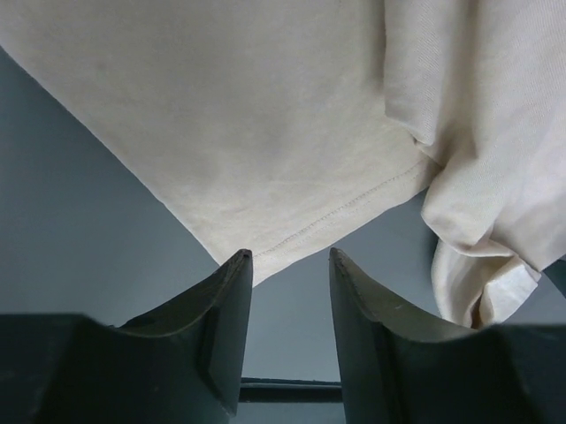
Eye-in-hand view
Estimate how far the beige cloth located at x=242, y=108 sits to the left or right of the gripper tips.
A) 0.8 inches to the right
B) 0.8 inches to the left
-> B) 0.8 inches to the left
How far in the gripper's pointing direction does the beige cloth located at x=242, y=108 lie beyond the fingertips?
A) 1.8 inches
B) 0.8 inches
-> A) 1.8 inches
